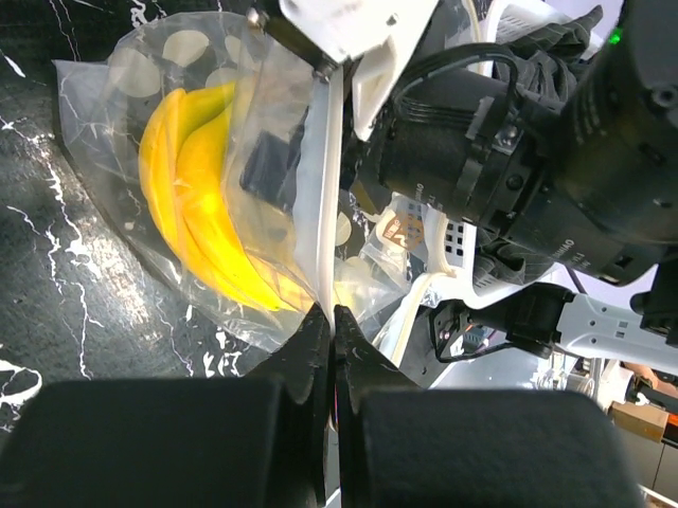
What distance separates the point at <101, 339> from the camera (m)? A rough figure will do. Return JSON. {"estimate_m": 0.26}
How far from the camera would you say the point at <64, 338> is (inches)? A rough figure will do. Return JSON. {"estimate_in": 9}
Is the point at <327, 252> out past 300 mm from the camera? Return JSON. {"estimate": false}
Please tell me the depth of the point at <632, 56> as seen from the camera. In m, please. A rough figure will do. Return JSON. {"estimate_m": 0.10}
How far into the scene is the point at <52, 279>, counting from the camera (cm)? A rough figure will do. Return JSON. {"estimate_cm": 23}
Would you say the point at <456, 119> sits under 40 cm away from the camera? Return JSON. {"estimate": true}
